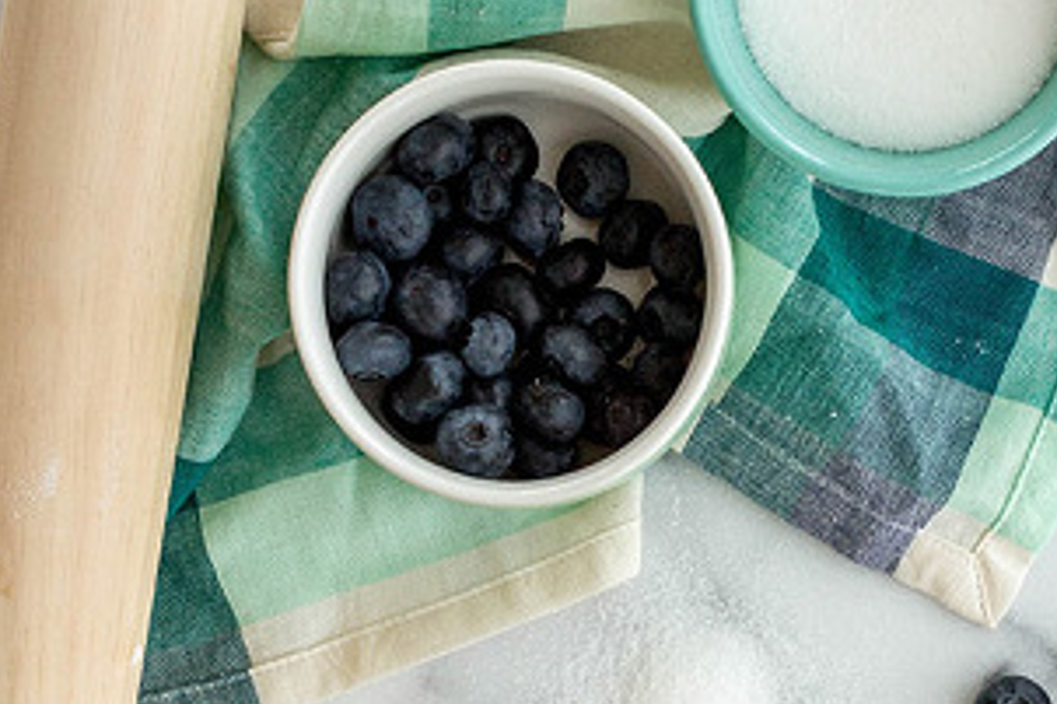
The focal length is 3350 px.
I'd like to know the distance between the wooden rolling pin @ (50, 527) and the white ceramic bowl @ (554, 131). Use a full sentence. Measured in 3D, the distance from the wooden rolling pin @ (50, 527) to the white ceramic bowl @ (554, 131) is 5.3 in.
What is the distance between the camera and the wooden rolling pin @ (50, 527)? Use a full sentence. The distance from the camera to the wooden rolling pin @ (50, 527) comes out to 26.1 in.
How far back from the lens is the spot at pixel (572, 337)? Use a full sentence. The spot at pixel (572, 337) lies at roughly 26.7 in from the camera.
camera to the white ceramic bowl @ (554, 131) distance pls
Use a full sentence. Relative to the camera, the white ceramic bowl @ (554, 131) sits at a depth of 27.5 in.
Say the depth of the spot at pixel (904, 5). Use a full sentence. From where the picture was taken, the spot at pixel (904, 5) is about 26.6 in away.
